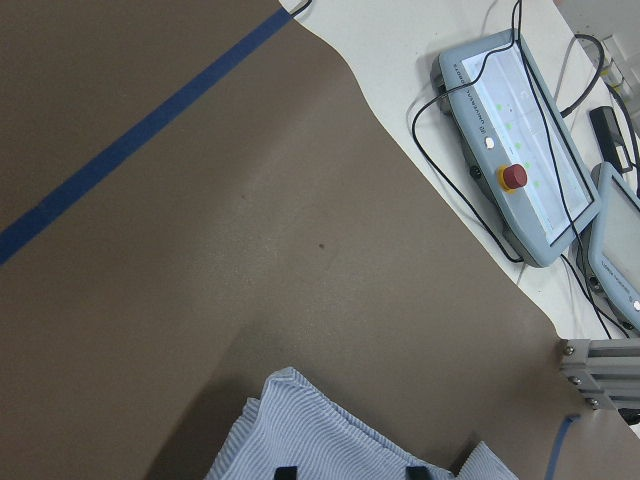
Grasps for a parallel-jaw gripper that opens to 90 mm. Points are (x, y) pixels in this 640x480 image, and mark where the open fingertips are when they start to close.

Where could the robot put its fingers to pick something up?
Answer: [[500, 160], [514, 198]]

